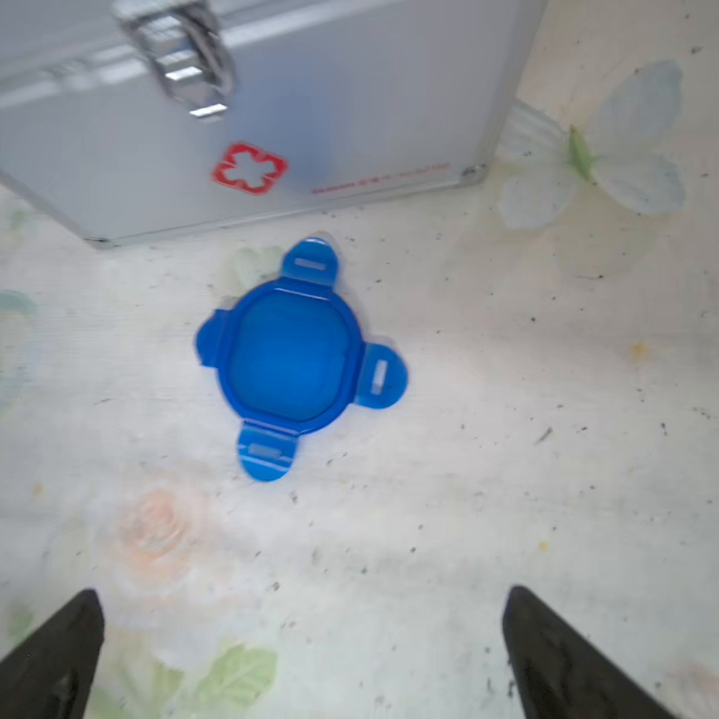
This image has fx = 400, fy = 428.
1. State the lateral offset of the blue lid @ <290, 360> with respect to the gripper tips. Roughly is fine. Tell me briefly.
Around 8 millimetres left.
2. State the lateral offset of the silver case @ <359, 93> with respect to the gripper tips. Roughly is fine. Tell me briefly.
Around 23 millimetres right.
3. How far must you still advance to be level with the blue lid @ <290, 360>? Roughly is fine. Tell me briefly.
About 152 millimetres, forward only.
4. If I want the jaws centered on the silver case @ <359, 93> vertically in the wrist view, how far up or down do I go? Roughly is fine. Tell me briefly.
111 millimetres up in the wrist view.
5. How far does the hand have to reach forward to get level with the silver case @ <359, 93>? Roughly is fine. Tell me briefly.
138 millimetres along the approach axis.
